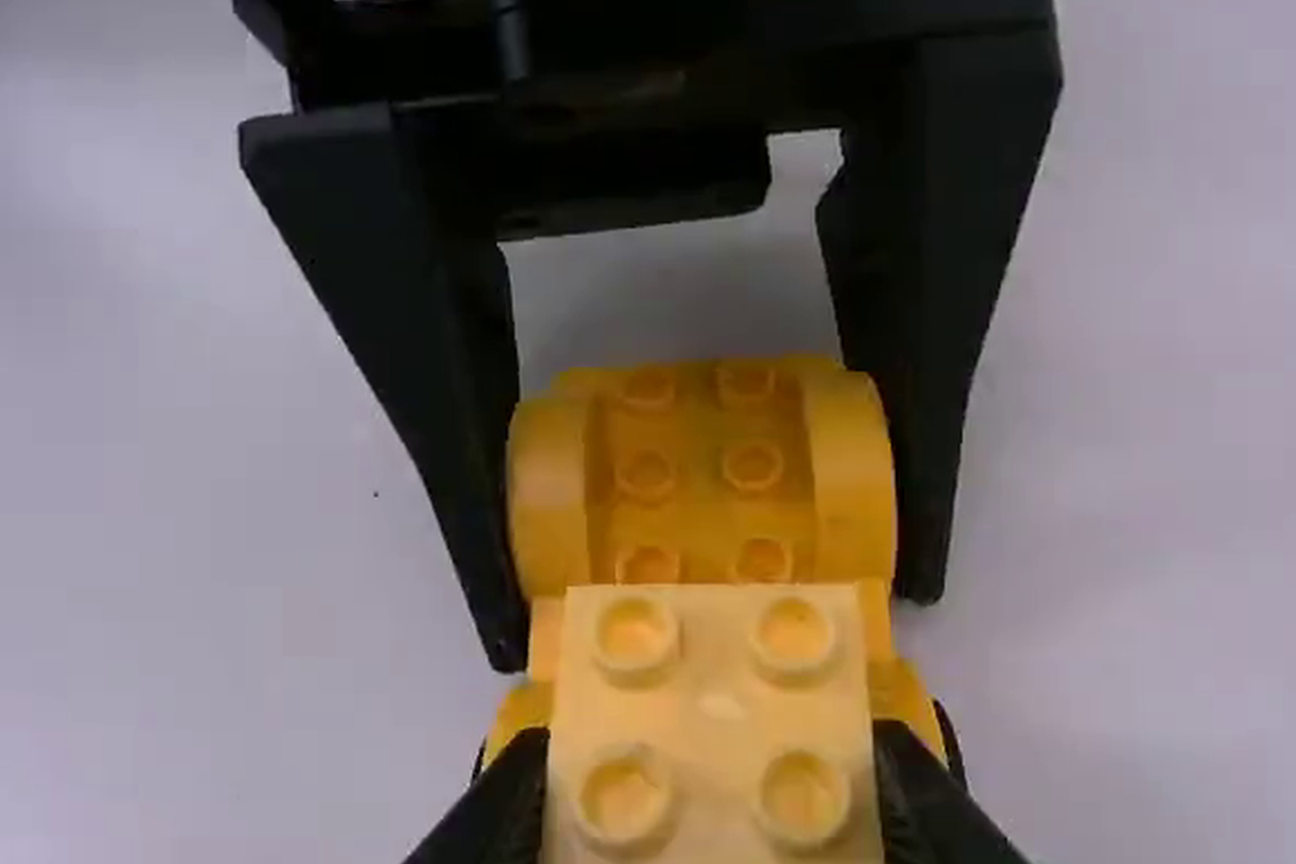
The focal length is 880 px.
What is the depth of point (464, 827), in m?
0.070
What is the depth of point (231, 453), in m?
0.178
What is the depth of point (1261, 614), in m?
0.147
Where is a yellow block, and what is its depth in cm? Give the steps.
Pixel: (708, 824)
Endpoints: (549, 782), (871, 782)
Span in the image = 871 - 549 = 322 px
Actual span: about 3.1 cm
Depth = focal length * actual span / span in the image = 880 * 3.1 / 322 = 8.5 cm
